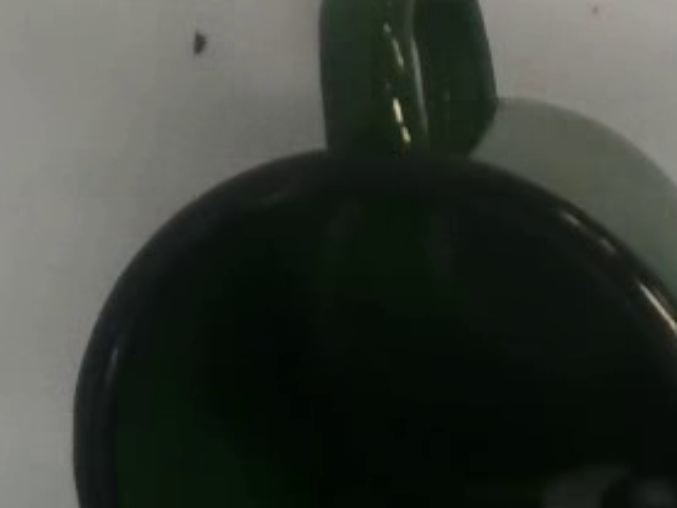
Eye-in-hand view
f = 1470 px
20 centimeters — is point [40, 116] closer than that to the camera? No
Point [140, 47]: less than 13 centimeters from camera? No
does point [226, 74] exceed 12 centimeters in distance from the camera Yes
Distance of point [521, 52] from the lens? About 27.2 centimeters
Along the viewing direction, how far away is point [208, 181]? About 29.6 centimeters
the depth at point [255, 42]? About 28.8 centimeters
